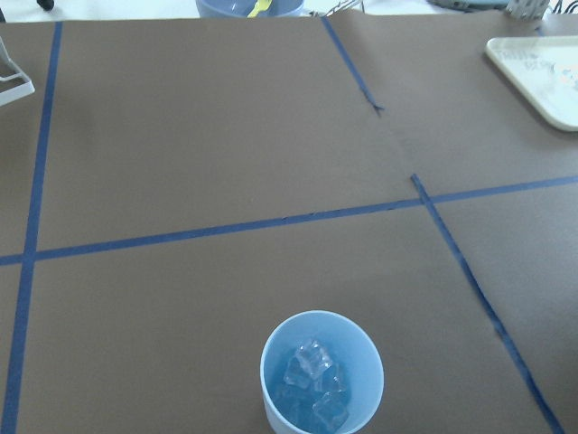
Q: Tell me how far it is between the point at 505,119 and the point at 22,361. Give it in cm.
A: approximately 61.7 cm
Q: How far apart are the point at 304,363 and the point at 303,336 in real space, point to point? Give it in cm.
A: approximately 2.2 cm
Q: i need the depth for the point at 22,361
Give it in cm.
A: approximately 31.9 cm
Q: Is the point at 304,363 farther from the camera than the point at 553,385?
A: no
